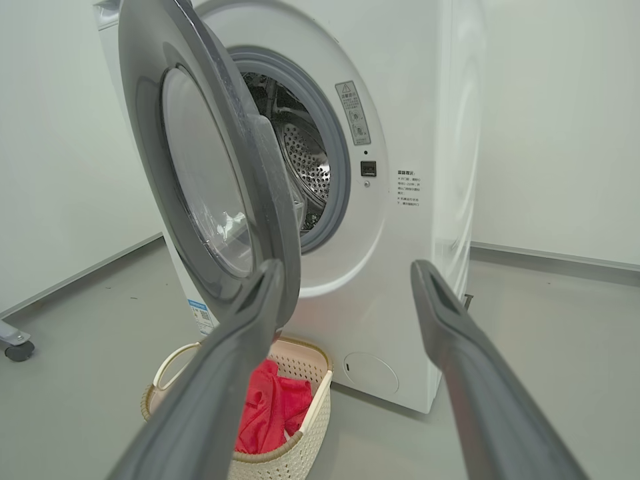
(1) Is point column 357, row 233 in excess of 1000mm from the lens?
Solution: no
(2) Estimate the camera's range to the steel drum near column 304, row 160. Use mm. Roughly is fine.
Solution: 492mm
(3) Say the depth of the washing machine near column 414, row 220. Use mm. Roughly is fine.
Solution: 412mm
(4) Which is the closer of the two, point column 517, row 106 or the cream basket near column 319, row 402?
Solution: the cream basket near column 319, row 402
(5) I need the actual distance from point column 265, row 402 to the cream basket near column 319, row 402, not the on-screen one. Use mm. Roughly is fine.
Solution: 91mm
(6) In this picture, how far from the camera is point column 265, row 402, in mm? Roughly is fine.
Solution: 486mm
